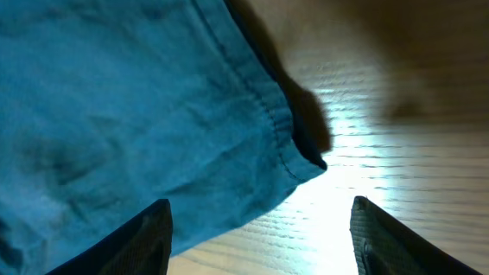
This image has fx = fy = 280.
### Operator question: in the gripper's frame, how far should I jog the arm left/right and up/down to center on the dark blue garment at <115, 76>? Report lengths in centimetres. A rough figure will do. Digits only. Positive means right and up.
-8, 3

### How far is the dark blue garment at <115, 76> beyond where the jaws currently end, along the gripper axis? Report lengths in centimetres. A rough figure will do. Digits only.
8

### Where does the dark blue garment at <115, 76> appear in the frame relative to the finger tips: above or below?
above

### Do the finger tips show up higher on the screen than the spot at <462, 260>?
yes

